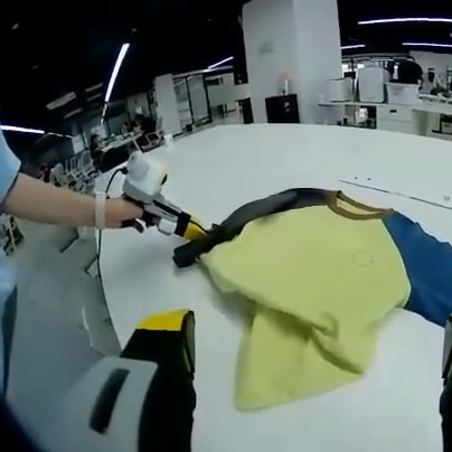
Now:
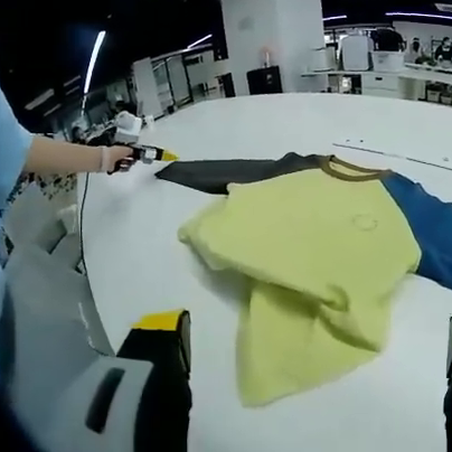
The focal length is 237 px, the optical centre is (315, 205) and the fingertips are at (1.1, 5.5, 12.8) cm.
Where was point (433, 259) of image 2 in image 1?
[422, 295]
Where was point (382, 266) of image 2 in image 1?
[372, 299]
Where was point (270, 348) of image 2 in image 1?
[266, 362]
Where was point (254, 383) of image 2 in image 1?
[250, 392]
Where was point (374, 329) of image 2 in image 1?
[359, 354]
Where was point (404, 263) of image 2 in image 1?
[393, 298]
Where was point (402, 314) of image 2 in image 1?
[387, 344]
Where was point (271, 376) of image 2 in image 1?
[265, 387]
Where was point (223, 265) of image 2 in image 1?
[231, 289]
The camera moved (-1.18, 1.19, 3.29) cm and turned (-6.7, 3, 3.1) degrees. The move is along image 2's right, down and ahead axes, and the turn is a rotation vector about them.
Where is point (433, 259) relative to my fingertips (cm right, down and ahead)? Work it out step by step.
Same point in image 1: (422, 295)
Lens distortion: noticeable, but triangulation still works here
With the camera's turn undone = (422, 295) rotated by (6.7, -3, -3.1) degrees = (408, 258)
Shift in x = 408 − 433 = -25 px
Pixels from centre = 408 − 315 = 93 px
Depth = (focal length × move right − pixels from centre × move ahead) ÷ shift = (237 × (-1.18) − 93 × 3.29) ÷ (-25) = (-279.66 − 305.97) ÷ (-25) = -585.63 ÷ (-25) = 23.4 cm
Right of the camera ≈ 13.1 cm
Down from the camera ≈ 5.9 cm
From the fingertips = (right, down, depth) − fingertips = (13.1, 5.9, 23.4) − (1.1, 5.5, 12.8) = (12.0, 0.4, 10.6) cm
Would closing now pinch that exact spot? no
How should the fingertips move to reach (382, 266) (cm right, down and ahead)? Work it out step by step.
Same point in image 1: (372, 299)
Lens distortion: too large to triangulate
Depth ≈ 23.8 cm
Right of the camera ≈ 7.1 cm
Down from the camera ≈ 6.5 cm
From the fingertips = (right, down, depth) − fingertips = (7.1, 6.5, 23.8) − (1.1, 5.5, 12.8) = (6.0, 1.0, 11.0) cm
Would closing now pinch that exact spot? no
